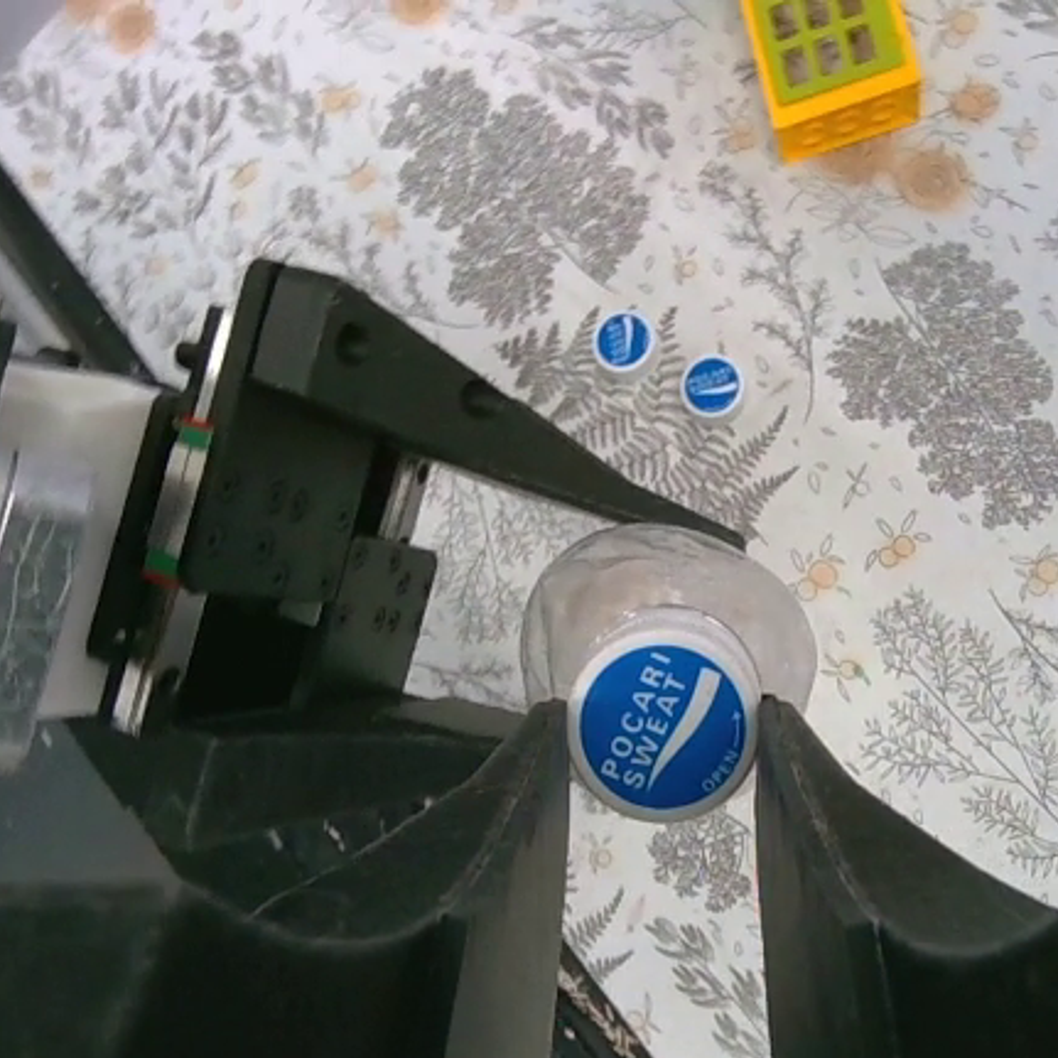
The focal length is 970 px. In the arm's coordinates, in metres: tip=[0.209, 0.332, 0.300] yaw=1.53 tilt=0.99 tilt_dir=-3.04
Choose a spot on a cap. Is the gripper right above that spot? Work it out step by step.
Cap: at (659, 720)
Going straight down, the gripper lands at: (666, 723)
Error right in the picture ≈ 0.001 m
Error up in the picture ≈ 0.000 m
Picture right, in the arm's axes = (cos(yaw), sin(yaw)) = (cos(1.53), sin(1.53)) = (0.041, 0.999)
Picture up, in the arm's axes = (-sin(yaw), cos(yaw)) = (-0.999, 0.041)
Move = error right × picture right + error up × picture up = 0.001 × (0.041, 0.999) + 0.000 × (-0.999, 0.041) = (0.000, 0.001) m
Target = tip + move = (0.209, 0.332) + (0.000, 0.001) = (0.209, 0.333) m
Distance to move = √(0.000² + 0.001²) = 0.001 m
Lined up (within 0.02 m)? 0.001 < 0.02, so yes
